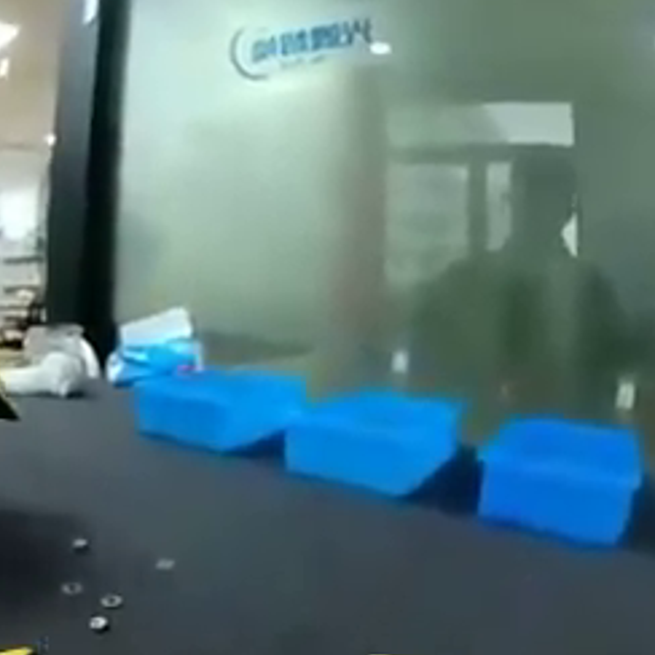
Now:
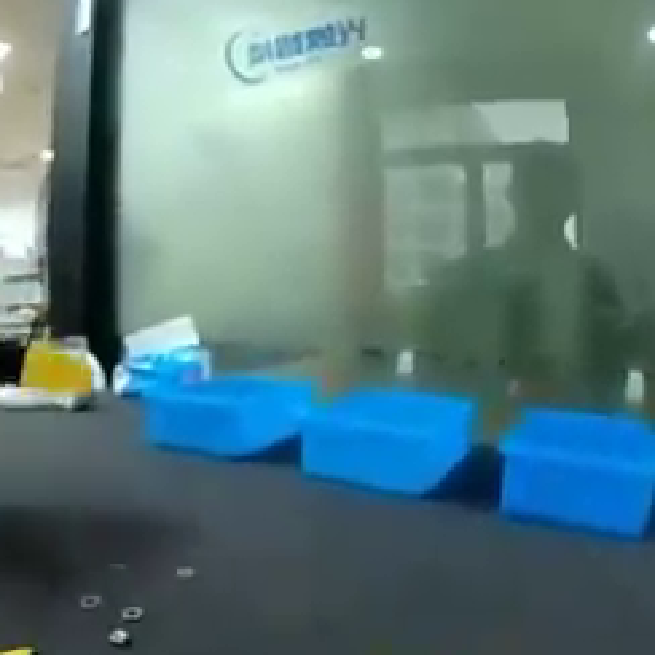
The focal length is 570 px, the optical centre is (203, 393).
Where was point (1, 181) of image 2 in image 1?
[4, 163]
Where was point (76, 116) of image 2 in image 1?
[79, 104]
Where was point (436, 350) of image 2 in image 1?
[431, 350]
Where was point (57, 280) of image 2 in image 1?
[55, 265]
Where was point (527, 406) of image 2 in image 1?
[511, 413]
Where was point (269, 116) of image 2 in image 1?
[272, 111]
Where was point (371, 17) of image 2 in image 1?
[376, 18]
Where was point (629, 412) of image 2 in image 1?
[615, 421]
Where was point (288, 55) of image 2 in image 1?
[292, 52]
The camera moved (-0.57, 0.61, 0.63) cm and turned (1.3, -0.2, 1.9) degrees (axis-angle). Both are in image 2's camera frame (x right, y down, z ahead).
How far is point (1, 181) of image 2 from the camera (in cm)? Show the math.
Match in image 1: (4, 163)
Lens distortion: too large to triangulate
Depth ~ 135.3 cm
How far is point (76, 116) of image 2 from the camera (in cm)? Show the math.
Match in image 1: (79, 104)
Lens distortion: too large to triangulate
Depth ~ 95.5 cm
